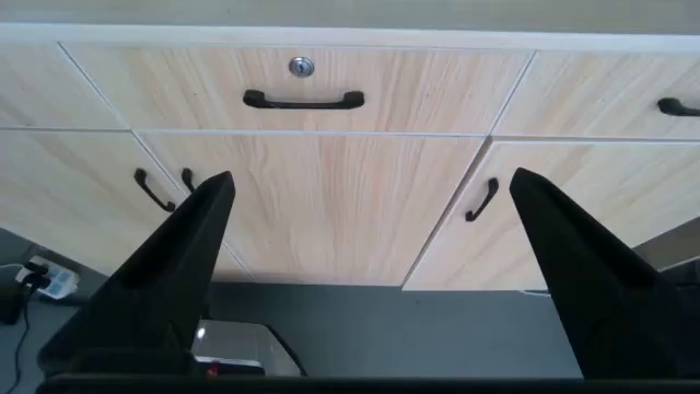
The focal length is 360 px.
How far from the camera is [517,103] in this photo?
41.5 cm

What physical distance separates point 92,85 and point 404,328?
0.980 meters

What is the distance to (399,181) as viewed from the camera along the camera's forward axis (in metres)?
0.580

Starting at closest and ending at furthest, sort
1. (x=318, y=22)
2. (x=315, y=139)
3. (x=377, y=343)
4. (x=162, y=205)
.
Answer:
(x=318, y=22), (x=315, y=139), (x=162, y=205), (x=377, y=343)

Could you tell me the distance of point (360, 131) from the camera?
0.456 m

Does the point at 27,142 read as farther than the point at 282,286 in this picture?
No

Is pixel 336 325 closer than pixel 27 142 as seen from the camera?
No

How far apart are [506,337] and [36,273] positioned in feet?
4.713

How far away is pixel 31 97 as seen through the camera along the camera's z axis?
0.390m

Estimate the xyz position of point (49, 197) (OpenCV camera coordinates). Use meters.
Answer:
(-0.530, 0.001, 0.627)

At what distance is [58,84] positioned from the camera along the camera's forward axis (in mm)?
371

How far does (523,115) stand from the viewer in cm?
43.7

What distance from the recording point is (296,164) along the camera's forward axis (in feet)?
1.723

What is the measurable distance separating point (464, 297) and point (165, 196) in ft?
3.007

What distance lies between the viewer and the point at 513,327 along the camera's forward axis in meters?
1.099

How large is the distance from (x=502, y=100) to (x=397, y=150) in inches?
5.84

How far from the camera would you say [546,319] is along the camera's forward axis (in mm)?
1116

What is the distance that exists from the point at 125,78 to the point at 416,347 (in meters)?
0.994

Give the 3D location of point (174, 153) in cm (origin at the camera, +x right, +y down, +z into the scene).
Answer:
(-24.2, -6.0, 49.4)

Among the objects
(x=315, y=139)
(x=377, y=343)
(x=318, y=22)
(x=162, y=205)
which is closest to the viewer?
(x=318, y=22)

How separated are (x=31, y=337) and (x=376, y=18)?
1.284 metres

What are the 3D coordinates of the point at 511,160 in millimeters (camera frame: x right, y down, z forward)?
(242, -55, 534)

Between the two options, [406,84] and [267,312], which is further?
[267,312]
